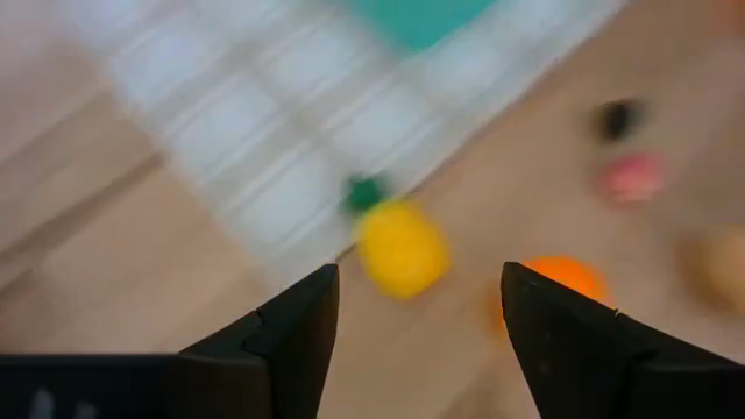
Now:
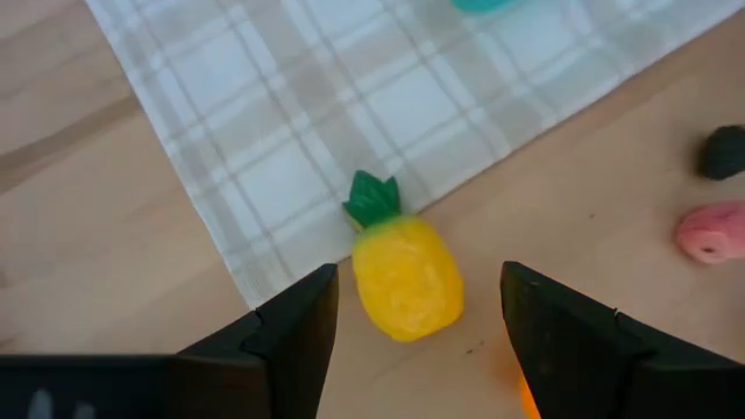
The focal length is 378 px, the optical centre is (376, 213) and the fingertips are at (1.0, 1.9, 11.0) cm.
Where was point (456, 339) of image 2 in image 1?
[446, 293]
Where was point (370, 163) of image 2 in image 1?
[357, 171]
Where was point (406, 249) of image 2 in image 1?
[398, 230]
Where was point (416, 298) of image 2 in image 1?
[410, 264]
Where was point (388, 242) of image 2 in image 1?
[383, 226]
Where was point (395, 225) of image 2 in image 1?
[386, 213]
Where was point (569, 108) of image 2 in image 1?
[500, 106]
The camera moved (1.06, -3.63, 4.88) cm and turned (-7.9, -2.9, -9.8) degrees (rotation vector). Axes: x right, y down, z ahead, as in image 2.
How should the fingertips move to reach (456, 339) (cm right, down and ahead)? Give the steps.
Same point in image 1: (446, 293)
Lens distortion: small
With the camera's turn undone = (446, 293) rotated by (7.9, 2.9, 9.8) degrees = (454, 253)
Disparity in y = 253 - 339 = -86 px
Pixels from centre = 253 - 213 = 40 px
Depth = (focal length * move down - pixels from centre * move ahead) / disparity = (378 * (-3.63) - 40 * 4.88) / (-86) = (-1372.14 - 195.2) / (-86) = -1567.34 / (-86) = 18.2 cm
Right of the camera = (x - centre x) * depth / focal length = (456 - 376) * 18.2 / 378 = 3.9 cm
Down from the camera = (y - centre y) * depth / focal length = (339 - 213) * 18.2 / 378 = 6.1 cm
Offset = (right, down, depth) - fingertips = (3.9, 6.1, 18.2) - (1.0, 1.9, 11.0) = (2.9, 4.2, 7.2) cm
Between the fingers? no
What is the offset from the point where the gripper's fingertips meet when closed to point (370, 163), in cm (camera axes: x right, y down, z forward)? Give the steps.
Same point in image 1: (357, 171)
Lens distortion: small
With the camera's turn undone = (357, 171) rotated by (7.9, 2.9, 9.8) degrees = (388, 116)
Disparity in y = 116 - 163 = -47 px
Pixels from centre = 116 - 213 = -97 px
Depth = (focal length * move down - pixels from centre * move ahead) / disparity = (378 * (-3.63) - (-97) * 4.88) / (-47) = (-1372.14 - (-473.36)) / (-47) = -898.78 / (-47) = 19.1 cm
Right of the camera = (x - centre x) * depth / focal length = (370 - 376) * 19.1 / 378 = -0.3 cm
Down from the camera = (y - centre y) * depth / focal length = (163 - 213) * 19.1 / 378 = -2.5 cm
Offset = (right, down, depth) - fingertips = (-0.3, -2.5, 19.1) - (1.0, 1.9, 11.0) = (-1.3, -4.4, 8.1) cm
Between the fingers? no
